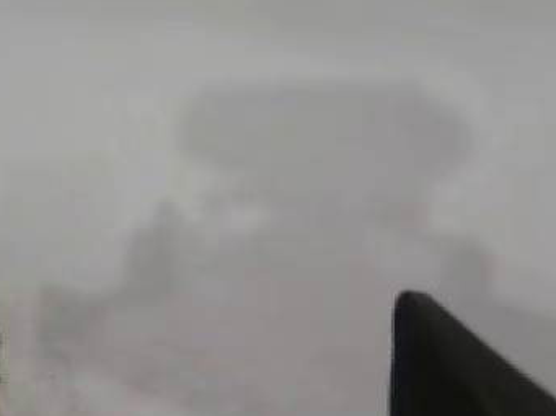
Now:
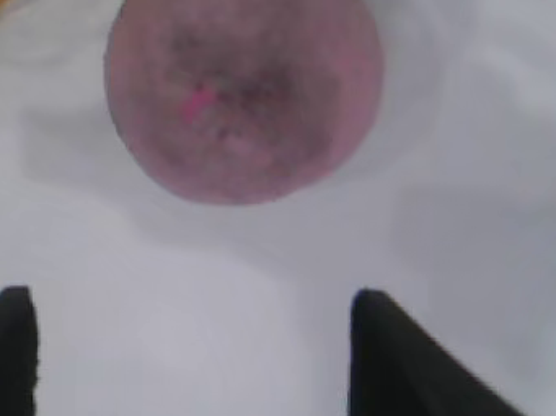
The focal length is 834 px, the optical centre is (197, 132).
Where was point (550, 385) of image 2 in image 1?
out of view
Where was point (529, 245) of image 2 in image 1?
out of view
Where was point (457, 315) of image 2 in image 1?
out of view
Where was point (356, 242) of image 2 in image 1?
out of view
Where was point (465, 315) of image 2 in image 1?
out of view
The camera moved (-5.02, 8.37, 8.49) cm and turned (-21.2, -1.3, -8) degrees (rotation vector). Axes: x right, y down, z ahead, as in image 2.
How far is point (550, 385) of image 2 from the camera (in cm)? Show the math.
Match in image 1: out of view, so can't triangulate
Estimated depth: about 22.1 cm
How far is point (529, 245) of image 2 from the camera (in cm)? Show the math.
Match in image 1: out of view, so can't triangulate
Estimated depth: about 21.4 cm
